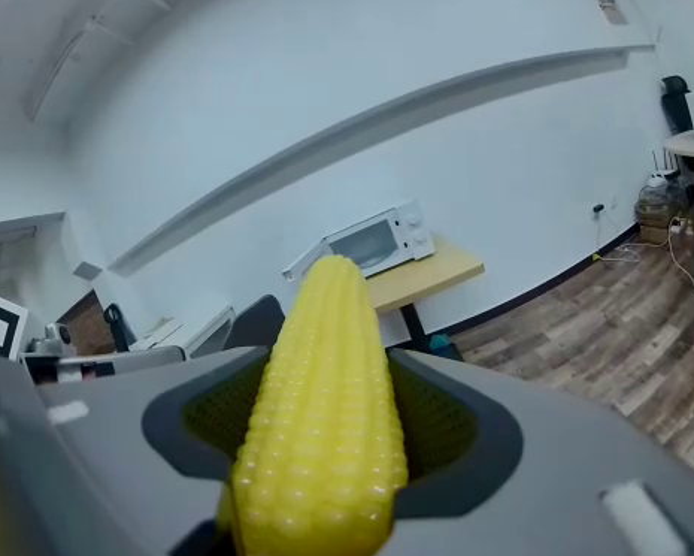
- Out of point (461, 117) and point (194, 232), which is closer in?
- Point (461, 117)
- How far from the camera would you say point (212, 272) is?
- Around 159.1 centimeters
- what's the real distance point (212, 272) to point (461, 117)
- Around 204.9 centimeters
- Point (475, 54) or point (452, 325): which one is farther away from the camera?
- Point (452, 325)
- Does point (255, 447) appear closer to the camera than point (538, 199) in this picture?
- Yes
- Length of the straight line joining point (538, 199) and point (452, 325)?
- Around 101.4 centimeters
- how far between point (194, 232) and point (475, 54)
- Around 222.5 centimeters
